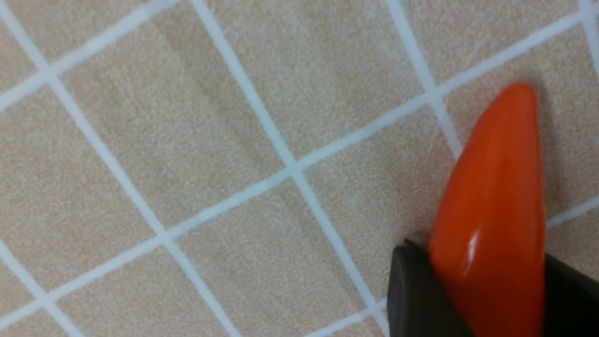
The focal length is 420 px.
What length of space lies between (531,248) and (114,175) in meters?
0.10

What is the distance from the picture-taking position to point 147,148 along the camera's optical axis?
10.9cm

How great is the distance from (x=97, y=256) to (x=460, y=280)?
0.09 m

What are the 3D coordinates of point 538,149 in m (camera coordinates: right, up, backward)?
(0.054, 0.006, -0.098)

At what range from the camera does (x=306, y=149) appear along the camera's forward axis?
0.361ft

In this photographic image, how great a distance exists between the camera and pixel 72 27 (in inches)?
3.92

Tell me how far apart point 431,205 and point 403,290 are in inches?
1.22

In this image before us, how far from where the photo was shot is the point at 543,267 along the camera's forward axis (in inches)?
3.78

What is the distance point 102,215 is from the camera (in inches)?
4.45

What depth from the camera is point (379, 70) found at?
0.10 m

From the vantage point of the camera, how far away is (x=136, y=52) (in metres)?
0.10

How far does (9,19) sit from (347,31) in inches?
3.12

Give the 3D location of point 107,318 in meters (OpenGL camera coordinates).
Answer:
(-0.056, -0.041, -0.122)

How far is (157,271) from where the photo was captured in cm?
11.8

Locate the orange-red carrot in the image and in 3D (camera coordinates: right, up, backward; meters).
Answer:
(496, 211), at (0.043, -0.008, -0.093)
